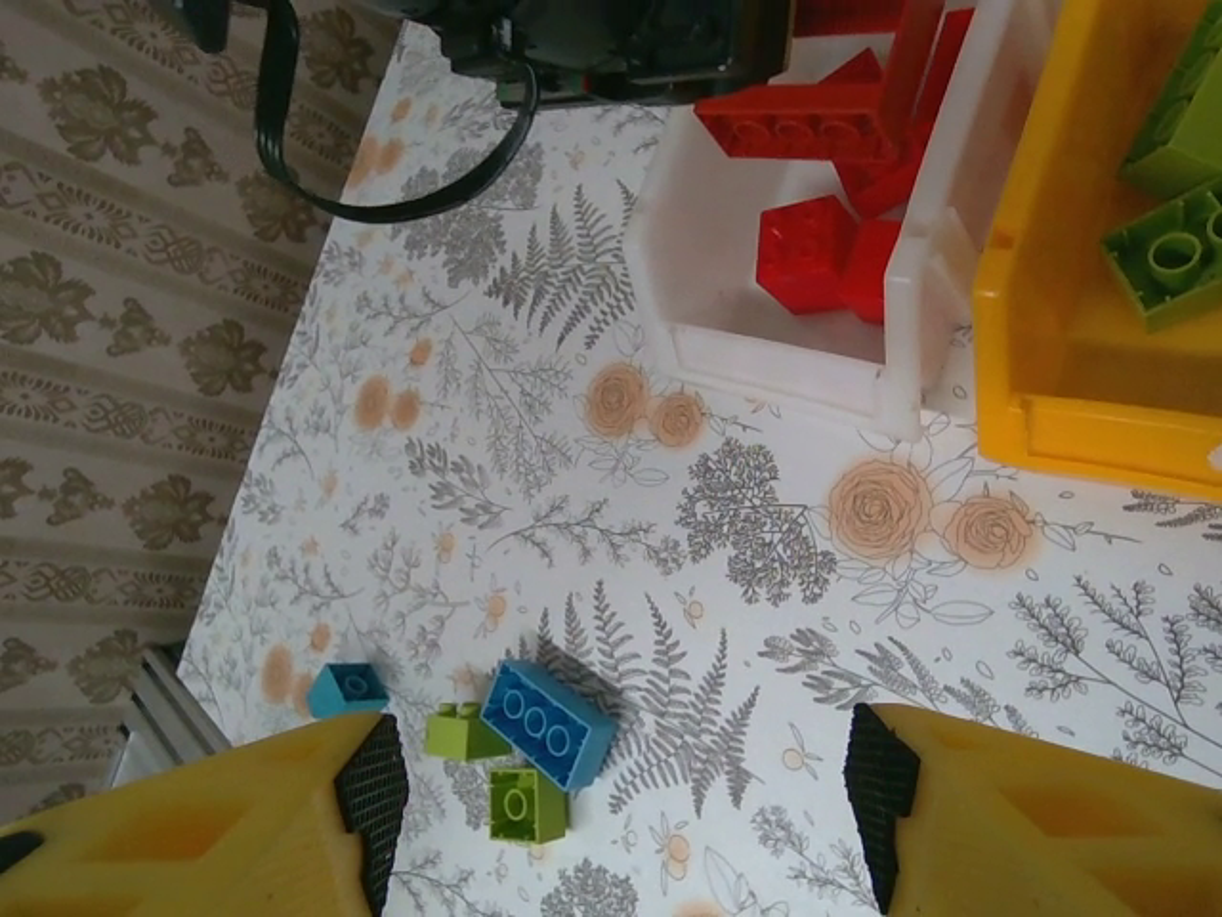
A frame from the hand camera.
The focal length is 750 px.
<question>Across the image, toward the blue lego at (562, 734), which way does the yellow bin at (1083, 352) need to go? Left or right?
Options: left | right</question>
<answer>left</answer>
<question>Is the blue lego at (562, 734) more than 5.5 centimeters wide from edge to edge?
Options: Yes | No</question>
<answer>No</answer>
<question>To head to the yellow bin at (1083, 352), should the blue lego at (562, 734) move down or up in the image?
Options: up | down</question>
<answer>up</answer>
